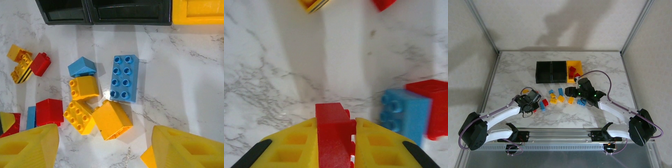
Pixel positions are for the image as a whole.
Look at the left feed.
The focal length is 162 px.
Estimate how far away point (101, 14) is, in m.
0.241
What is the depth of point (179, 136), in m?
0.074
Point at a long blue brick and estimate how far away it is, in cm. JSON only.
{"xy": [124, 78], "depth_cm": 21.7}
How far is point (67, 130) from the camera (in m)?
0.264
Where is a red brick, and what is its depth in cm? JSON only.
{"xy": [49, 111], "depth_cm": 25.5}
